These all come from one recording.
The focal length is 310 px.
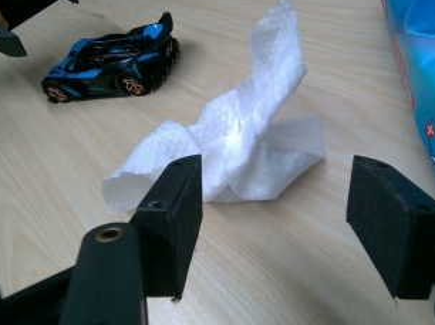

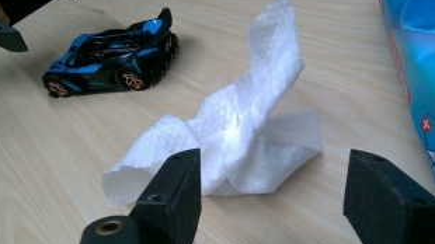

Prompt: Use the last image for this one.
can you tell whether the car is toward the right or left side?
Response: left

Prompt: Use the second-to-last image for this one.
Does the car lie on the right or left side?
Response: left

